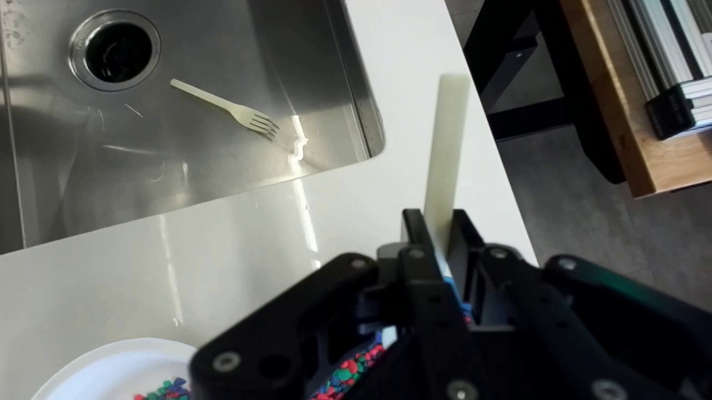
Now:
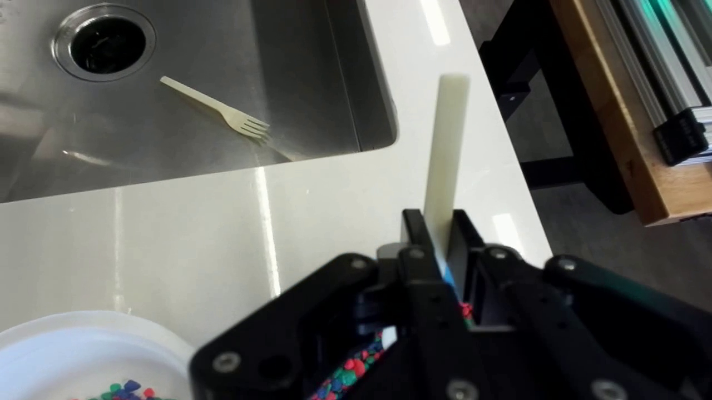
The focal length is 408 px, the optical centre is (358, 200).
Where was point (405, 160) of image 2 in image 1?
[392, 168]
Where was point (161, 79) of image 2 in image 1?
[171, 82]
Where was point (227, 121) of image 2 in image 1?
[236, 119]
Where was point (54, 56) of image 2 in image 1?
[73, 70]
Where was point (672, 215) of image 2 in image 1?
[659, 190]
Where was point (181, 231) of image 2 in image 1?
[202, 252]
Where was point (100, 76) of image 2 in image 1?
[117, 85]
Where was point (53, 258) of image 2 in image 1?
[104, 283]
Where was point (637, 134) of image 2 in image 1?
[628, 109]
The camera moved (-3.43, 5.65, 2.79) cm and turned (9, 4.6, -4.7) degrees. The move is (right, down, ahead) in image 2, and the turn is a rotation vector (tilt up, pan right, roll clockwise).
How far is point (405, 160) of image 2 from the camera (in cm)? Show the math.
Match in image 1: (392, 168)
Lens distortion: small
Corrected for the turn = (392, 168) rotated by (-9, -4.6, 4.7) degrees = (359, 234)
Disparity in y = 234 - 160 = 74 px
Pixels from centre = 234 - 200 = 34 px
Depth = (focal length * move down - pixels from centre * move ahead) / disparity = (408 * 5.65 - 34 * 2.79) / 74 = (2305.2 - 94.86) / 74 = 2210.34 / 74 = 29.9 cm
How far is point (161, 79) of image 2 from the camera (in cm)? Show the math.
Match in image 1: (171, 82)
Lens distortion: small
Corrected for the turn = (171, 82) rotated by (-9, -4.6, 4.7) degrees = (145, 130)
Disparity in y = 130 - 79 = 51 px
Pixels from centre = 130 - 200 = -70 px
Depth = (focal length * move down - pixels from centre * move ahead) / disparity = (408 * 5.65 - (-70) * 2.79) / 51 = (2305.2 - (-195.3)) / 51 = 2500.5 / 51 = 49.0 cm
